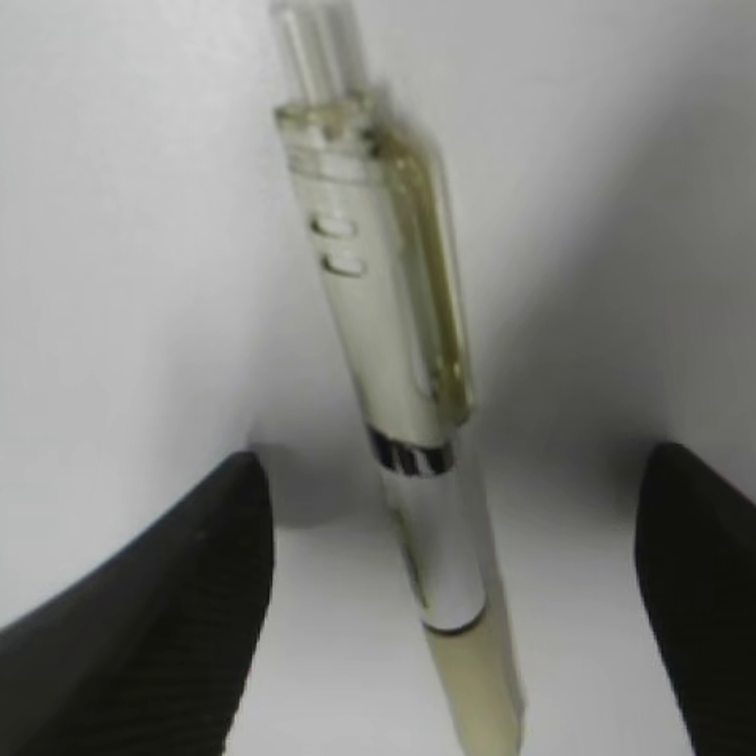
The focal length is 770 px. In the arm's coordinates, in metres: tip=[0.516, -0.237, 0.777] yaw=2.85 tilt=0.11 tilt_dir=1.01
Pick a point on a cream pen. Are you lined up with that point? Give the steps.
Cream pen: at (407, 394)
Where the gripper would land: (457, 510)
Offset right in the picture ≈ -0.007 m
Offset up in the picture ≈ 0.026 m
Picture right, in the arm's axes = (cos(yaw), sin(yaw)) = (cos(2.85), sin(2.85)) = (-0.958, 0.287)
Picture up, in the arm's axes = (-sin(yaw), cos(yaw)) = (-0.287, -0.958)
Move = offset right × picture right + offset up × picture up = -0.007 × (-0.958, 0.287) + 0.026 × (-0.287, -0.958) = (-0.001, -0.027) m
New position = tip + move = (0.516, -0.237) + (-0.001, -0.027) = (0.515, -0.264) m
Length of the move = √((-0.001)² + (-0.027)²) = 0.027 m
Lined up (within 0.02 m)? 0.027 ≥ 0.02, so no
